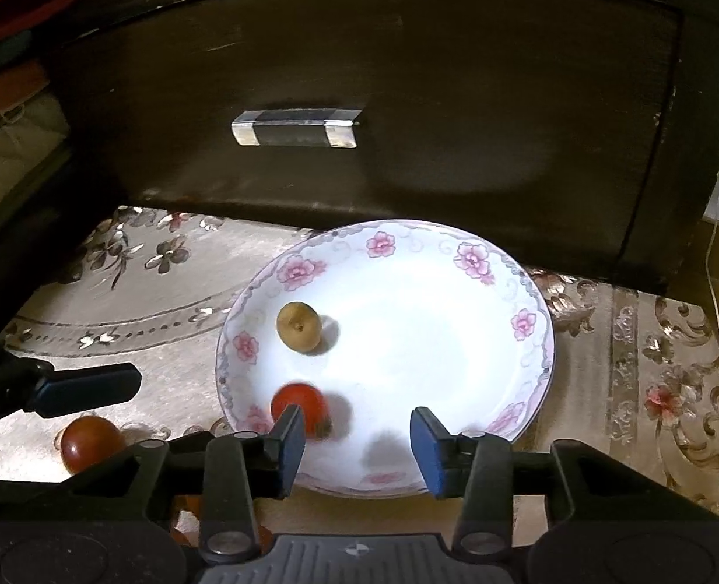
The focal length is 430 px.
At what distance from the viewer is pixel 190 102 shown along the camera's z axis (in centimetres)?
28.8

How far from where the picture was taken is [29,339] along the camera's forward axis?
0.29m

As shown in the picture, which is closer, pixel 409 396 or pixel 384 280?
pixel 409 396

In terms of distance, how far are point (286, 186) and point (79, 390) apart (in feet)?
0.73

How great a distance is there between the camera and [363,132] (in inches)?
10.42

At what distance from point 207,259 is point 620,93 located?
311 millimetres

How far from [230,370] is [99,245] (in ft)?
0.83

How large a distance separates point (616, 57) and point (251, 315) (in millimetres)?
254

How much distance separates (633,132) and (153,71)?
0.33 metres

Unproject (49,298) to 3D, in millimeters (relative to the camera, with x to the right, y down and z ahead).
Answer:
(-288, 3, 326)

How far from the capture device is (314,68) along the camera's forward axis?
24.2 centimetres

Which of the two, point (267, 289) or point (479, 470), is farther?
point (267, 289)

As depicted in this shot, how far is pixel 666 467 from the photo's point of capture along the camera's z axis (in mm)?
171

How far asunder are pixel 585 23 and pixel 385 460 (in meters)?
0.24

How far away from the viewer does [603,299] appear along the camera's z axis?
0.25 m

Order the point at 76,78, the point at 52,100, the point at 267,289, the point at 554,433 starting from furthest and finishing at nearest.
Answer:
the point at 52,100, the point at 76,78, the point at 267,289, the point at 554,433

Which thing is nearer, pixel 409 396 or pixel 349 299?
pixel 409 396

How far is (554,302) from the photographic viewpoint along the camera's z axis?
25.5 centimetres

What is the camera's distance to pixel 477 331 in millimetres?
242

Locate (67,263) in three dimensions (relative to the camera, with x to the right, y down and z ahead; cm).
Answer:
(-29.1, -3.2, 35.9)

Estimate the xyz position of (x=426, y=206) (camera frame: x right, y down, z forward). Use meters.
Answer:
(0.046, -0.059, 0.291)

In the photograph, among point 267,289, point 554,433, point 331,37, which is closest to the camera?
point 554,433

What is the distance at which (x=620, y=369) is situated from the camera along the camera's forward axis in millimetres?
218
